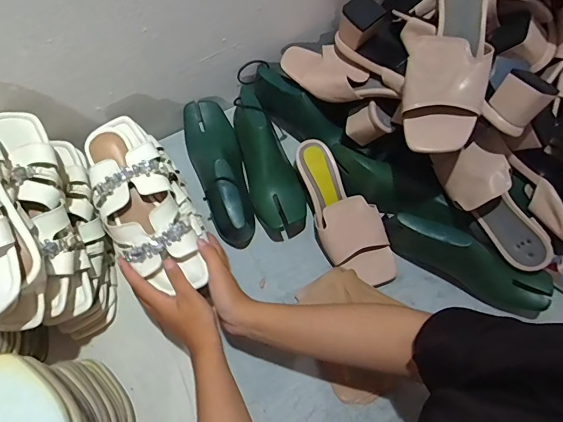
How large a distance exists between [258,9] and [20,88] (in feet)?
1.074

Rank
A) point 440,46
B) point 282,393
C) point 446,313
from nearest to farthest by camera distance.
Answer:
point 446,313 → point 440,46 → point 282,393

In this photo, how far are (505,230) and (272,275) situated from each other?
0.330m

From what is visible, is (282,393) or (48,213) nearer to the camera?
(48,213)

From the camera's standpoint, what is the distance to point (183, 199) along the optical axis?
0.555 meters

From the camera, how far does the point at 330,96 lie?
0.590 metres

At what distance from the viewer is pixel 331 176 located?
24.46 inches

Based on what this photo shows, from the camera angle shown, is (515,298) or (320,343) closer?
(320,343)

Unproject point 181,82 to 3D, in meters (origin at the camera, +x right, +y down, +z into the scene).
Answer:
(-0.151, -0.194, 0.611)

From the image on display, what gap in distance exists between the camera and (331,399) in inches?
21.80

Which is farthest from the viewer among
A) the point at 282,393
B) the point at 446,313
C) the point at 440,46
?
the point at 282,393

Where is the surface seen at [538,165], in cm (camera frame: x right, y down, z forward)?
(36.4, -6.5, 59.1)

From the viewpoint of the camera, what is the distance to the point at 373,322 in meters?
0.448

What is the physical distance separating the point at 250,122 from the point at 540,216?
433mm

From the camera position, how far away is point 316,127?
2.108 ft

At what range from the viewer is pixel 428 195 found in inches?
24.18

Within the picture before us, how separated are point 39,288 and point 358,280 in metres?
0.403

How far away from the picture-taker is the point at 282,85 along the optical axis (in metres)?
0.639

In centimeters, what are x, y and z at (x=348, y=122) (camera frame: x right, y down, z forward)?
(10.1, -13.3, 61.5)

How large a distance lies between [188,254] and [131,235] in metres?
0.072

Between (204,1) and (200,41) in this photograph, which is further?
(200,41)

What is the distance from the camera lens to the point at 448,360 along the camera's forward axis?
0.363 meters

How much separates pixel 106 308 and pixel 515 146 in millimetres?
603
